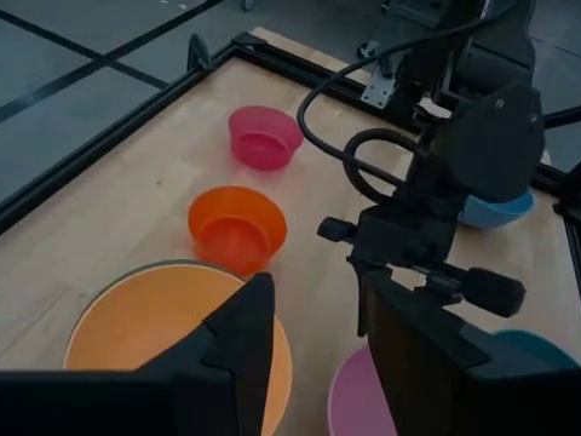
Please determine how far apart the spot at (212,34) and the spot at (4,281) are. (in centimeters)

233.6

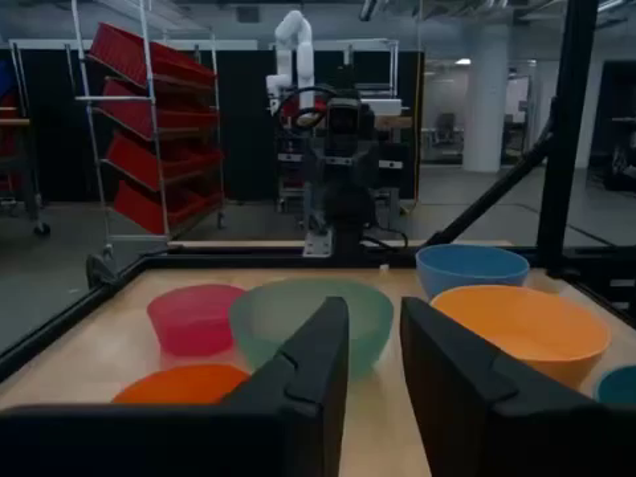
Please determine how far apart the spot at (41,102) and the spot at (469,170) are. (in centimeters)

476.4

